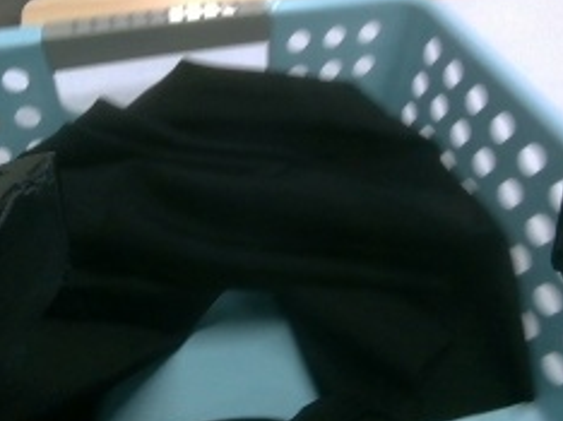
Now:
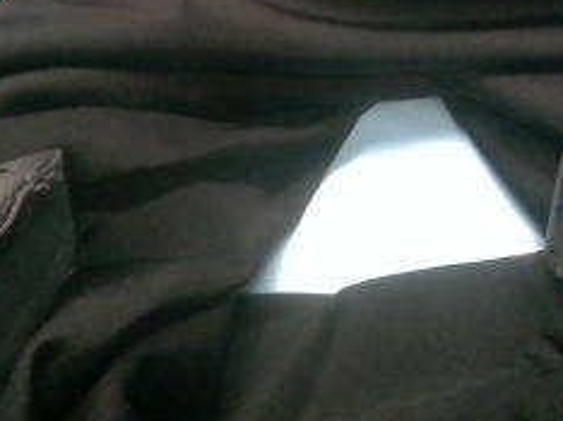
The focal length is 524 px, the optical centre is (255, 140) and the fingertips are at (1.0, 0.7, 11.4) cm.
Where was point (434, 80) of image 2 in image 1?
[266, 280]
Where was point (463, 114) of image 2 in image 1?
[286, 304]
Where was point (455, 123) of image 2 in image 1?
[282, 310]
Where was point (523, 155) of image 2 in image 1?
[317, 342]
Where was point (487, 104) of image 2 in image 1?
[298, 303]
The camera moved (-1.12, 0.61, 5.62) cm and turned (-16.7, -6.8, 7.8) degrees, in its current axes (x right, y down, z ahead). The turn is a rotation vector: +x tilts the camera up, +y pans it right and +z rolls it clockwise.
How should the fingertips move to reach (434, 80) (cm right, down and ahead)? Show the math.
In image 1: (266, 280)
Lens distortion: small
Without the rotation = (266, 280) rotated by (16.7, 6.8, -7.8) degrees = (336, 118)
Shift in x = 336 - 434 = -98 px
Pixels from centre = 336 - 255 = 81 px
Depth = (focal length * move right - pixels from centre * move ahead) / shift = (524 * (-1.12) - 81 * 5.62) / (-98) = (-586.88 - 455.22) / (-98) = -1042.1 / (-98) = 10.6 cm
Right of the camera = (x - centre x) * depth / focal length = (434 - 255) * 10.6 / 524 = 3.6 cm
Down from the camera = (y - centre y) * depth / focal length = (80 - 140) * 10.6 / 524 = -1.2 cm
From the fingertips = (right, down, depth) - fingertips = (3.6, -1.2, 10.6) - (1.0, 0.7, 11.4) = (2.6, -1.9, -0.8) cm
Between the fingers? no
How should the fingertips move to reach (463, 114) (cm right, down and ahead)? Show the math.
In image 1: (286, 304)
Lens distortion: small
Without the rotation = (286, 304) rotated by (16.7, 6.8, -7.8) degrees = (358, 138)
Shift in x = 358 - 463 = -105 px
Pixels from centre = 358 - 255 = 103 px
Depth = (focal length * move right - pixels from centre * move ahead) / shift = (524 * (-1.12) - 103 * 5.62) / (-105) = (-586.88 - 578.86) / (-105) = -1165.74 / (-105) = 11.1 cm
Right of the camera = (x - centre x) * depth / focal length = (463 - 255) * 11.1 / 524 = 4.4 cm
Down from the camera = (y - centre y) * depth / focal length = (114 - 140) * 11.1 / 524 = -0.6 cm
From the fingertips = (right, down, depth) - fingertips = (4.4, -0.6, 11.1) - (1.0, 0.7, 11.4) = (3.4, -1.3, -0.3) cm
Between the fingers? maybe
